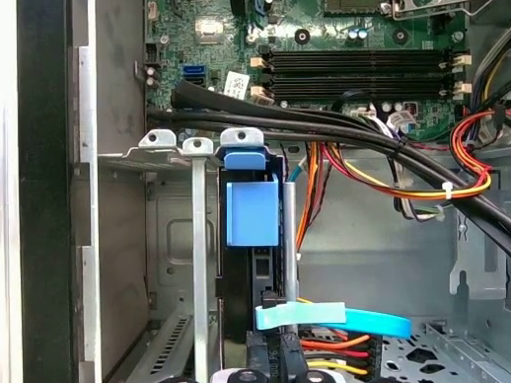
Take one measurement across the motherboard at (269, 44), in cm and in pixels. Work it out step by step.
Real size ≈ 24.2 cm
Edges: (146, 44), (465, 44)
Size in the image = 465 - 146 = 319 px
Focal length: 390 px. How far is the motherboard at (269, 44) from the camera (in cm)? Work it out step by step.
Depth = focal length * real size / size in the image = 390 * 24.2 / 319 = 29.6 cm
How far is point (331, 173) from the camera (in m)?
0.32
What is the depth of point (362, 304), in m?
0.32
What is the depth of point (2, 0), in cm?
31.6
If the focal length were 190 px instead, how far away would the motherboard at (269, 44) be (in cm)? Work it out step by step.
Depth = focal length * real size / size in the image = 190 * 24.2 / 319 = 14.4 cm
